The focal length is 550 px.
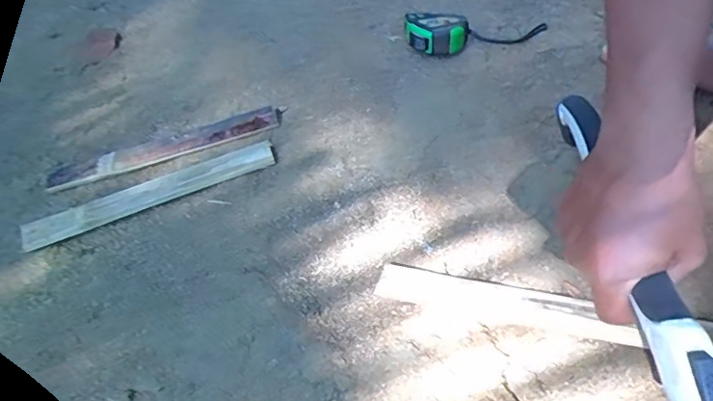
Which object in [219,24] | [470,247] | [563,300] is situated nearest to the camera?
[563,300]

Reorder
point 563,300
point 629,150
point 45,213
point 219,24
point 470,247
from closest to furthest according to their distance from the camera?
point 629,150, point 563,300, point 470,247, point 45,213, point 219,24

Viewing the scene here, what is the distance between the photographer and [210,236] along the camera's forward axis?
594mm

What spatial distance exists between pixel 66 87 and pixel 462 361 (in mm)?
756

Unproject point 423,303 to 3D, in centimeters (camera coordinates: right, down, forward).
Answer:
(6.3, 9.6, 51.5)

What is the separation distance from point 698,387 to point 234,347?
35.6 cm

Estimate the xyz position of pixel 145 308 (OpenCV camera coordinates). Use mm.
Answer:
(-208, 107, 540)

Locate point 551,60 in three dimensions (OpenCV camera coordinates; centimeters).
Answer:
(25.0, -17.9, 70.2)

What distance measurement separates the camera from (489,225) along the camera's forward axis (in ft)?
1.829

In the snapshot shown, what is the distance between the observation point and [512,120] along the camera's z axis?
2.128ft

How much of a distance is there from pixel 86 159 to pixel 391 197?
1.352ft

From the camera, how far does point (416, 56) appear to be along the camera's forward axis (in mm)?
744

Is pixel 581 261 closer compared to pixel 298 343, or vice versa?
pixel 581 261

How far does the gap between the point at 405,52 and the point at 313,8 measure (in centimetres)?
23.6

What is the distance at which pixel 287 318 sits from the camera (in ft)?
1.677

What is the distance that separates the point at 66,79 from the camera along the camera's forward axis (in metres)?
0.892

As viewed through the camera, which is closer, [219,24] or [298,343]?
[298,343]

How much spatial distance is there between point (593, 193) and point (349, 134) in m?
0.345

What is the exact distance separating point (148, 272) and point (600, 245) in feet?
1.446

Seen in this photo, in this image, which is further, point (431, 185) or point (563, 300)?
point (431, 185)

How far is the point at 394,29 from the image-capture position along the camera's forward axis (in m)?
0.796

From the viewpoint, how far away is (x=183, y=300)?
0.540 m

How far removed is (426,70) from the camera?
0.720 metres
